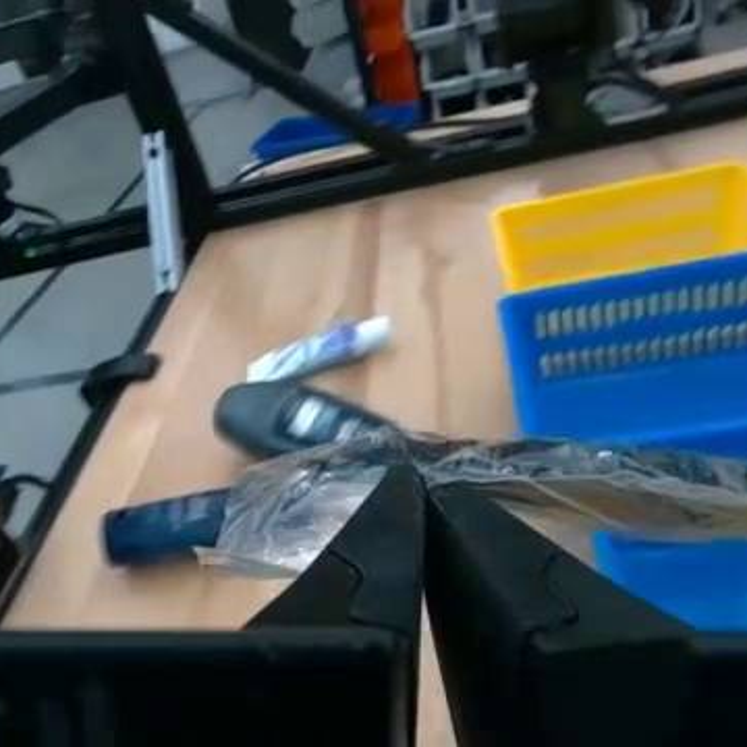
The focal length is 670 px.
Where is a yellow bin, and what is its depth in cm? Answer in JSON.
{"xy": [700, 214], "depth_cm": 41.4}
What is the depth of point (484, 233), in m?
0.531
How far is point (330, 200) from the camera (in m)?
0.653
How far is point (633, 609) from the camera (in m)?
0.061
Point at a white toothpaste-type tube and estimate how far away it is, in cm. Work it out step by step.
Location: (343, 343)
Edge pixels: (247, 372), (389, 331)
Size in the image = √((389 - 247)² + (372 - 331)²) = 148 px
Physical size ≈ 9.9 cm
Distance = focal length × physical size / size in the image = 670 × 9.9 / 148 = 44.8 cm
